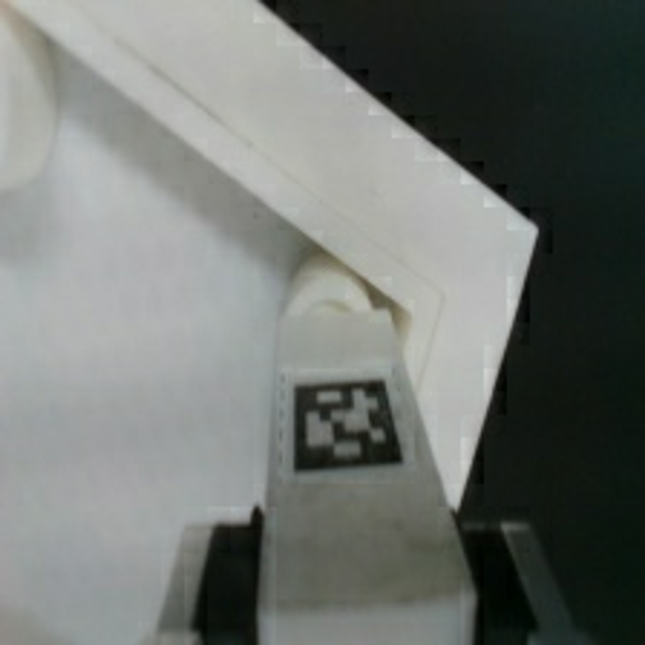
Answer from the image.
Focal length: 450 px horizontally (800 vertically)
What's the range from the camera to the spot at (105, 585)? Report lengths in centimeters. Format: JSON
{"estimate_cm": 17.6}
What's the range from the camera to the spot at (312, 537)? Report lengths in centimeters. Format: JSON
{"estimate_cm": 7.0}
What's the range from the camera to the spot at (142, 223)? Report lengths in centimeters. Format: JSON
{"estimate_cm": 15.7}
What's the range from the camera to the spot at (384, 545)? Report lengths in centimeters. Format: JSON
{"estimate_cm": 6.9}
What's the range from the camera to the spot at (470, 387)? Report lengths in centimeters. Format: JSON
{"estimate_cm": 13.7}
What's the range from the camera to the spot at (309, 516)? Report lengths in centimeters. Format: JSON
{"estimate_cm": 7.2}
